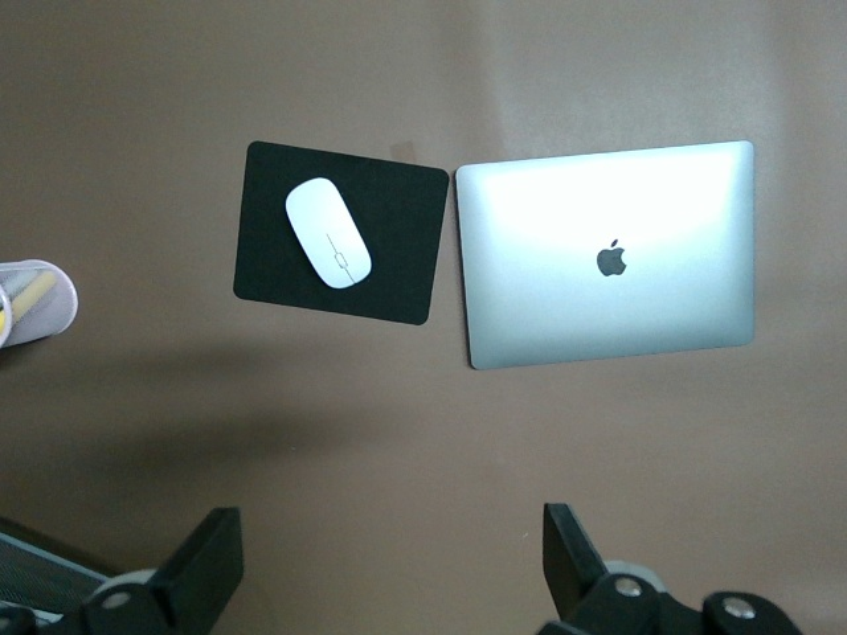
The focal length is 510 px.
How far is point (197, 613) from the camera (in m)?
0.121
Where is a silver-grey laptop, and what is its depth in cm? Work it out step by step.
Location: (616, 254)
Opposite edges: (463, 268), (753, 242)
Apparent size = sqrt((753 - 463)^2 + (268 - 242)^2) = 291 px
True size ≈ 30.3 cm
Depth = focal length * true size / apparent size = 510 * 30.3 / 291 = 53.1 cm
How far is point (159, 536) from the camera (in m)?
0.577
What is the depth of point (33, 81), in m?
0.503
